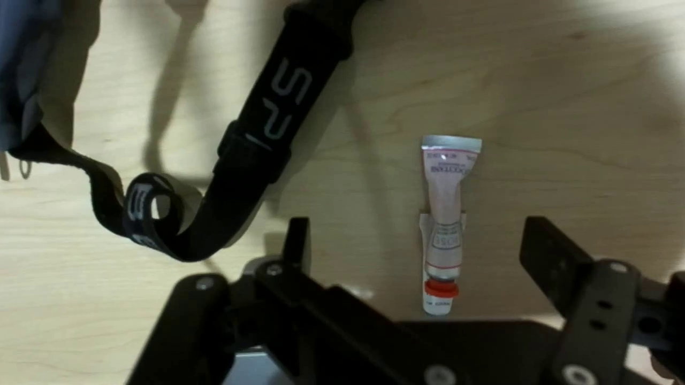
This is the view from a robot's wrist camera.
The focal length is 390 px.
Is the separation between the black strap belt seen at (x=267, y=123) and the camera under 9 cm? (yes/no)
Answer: no
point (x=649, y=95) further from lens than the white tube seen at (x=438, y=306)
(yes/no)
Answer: no
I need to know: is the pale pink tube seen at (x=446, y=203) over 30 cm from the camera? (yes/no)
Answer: no
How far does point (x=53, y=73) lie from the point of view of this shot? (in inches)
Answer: 7 in
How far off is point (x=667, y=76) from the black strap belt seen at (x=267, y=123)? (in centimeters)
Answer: 18 cm
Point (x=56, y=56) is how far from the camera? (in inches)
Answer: 7 in
